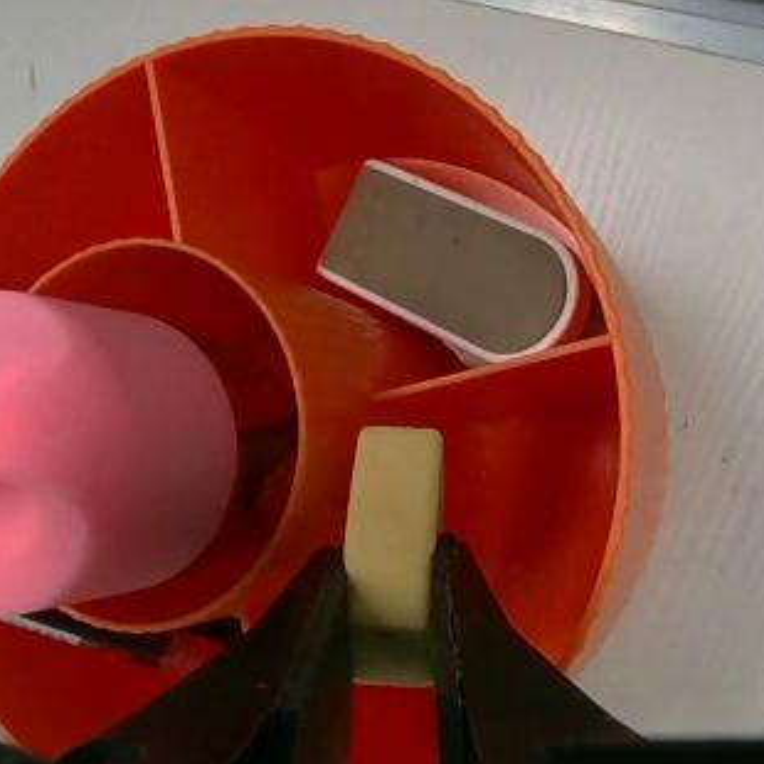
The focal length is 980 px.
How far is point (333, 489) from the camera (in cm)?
15.0
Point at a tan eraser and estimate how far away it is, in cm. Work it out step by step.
Pixel: (393, 501)
Edges: (382, 683), (400, 427)
Apparent span = √((400 - 382)² + (683 - 427)²) = 257 px
True span ≈ 3.7 cm
Depth = focal length × true span / apparent span = 980 × 3.7 / 257 = 14.1 cm
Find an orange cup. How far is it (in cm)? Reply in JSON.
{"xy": [255, 57], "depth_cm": 18.0}
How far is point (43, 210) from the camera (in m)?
0.204
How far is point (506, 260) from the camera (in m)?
0.188
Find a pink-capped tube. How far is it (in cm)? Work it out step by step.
Pixel: (33, 444)
Edges: (4, 619), (62, 301)
Apparent span = √((62 - 4)² + (619 - 301)²) = 323 px
True span ≈ 4.0 cm
Depth = focal length × true span / apparent span = 980 × 4.0 / 323 = 12.1 cm
